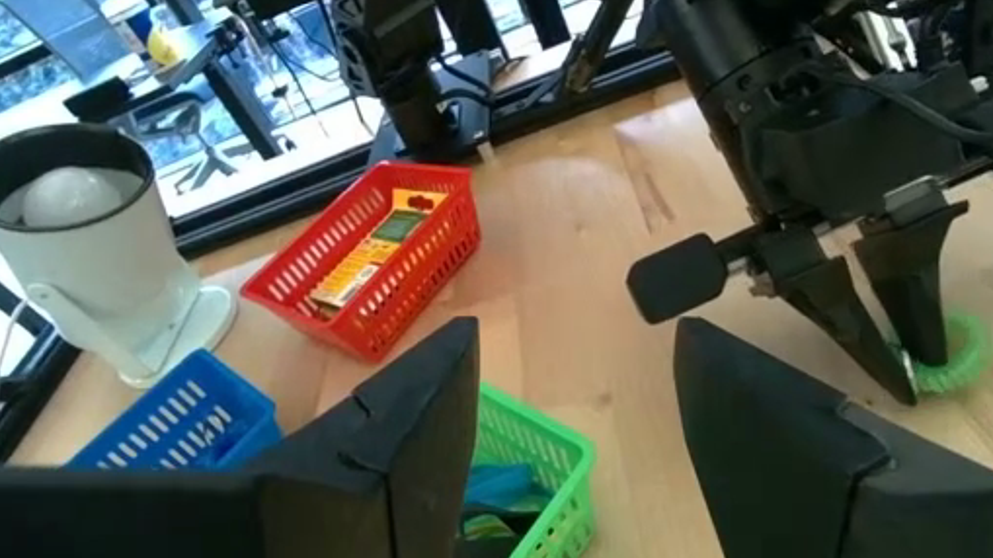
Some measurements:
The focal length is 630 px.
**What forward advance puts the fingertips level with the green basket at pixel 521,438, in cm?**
Around 14.0cm

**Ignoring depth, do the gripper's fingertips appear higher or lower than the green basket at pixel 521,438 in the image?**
Higher

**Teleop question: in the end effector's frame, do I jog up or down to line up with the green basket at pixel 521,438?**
Down

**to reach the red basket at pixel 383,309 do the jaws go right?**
No

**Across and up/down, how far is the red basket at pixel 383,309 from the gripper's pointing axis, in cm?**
9.9cm left / 13.2cm down

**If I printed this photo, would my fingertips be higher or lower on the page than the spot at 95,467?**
Higher

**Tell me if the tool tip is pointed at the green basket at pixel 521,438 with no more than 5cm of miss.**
No

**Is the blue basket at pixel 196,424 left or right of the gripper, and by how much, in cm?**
21.9cm left

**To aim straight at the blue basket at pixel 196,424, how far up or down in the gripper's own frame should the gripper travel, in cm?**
19.8cm down

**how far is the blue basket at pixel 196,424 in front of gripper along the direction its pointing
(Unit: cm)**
Around 24.3cm

